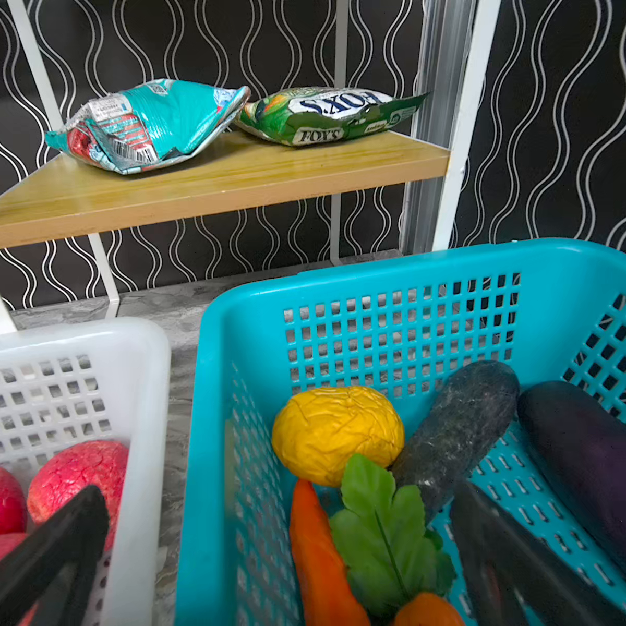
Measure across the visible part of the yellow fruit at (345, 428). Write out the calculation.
Actual size ≈ 7.2 cm
Edge pixels: (278, 457), (394, 409)
Apparent size = sqrt((394 - 278)^2 + (457 - 409)^2) = 126 px
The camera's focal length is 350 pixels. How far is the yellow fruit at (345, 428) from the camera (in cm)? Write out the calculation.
Depth = focal length * actual size / apparent size = 350 * 7.2 / 126 = 20.0 cm
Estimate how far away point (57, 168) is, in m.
0.277
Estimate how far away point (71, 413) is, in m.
0.214
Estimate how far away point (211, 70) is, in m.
0.392
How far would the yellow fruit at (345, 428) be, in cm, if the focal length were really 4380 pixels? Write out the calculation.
Depth = focal length * actual size / apparent size = 4380 * 7.2 / 126 = 250.3 cm
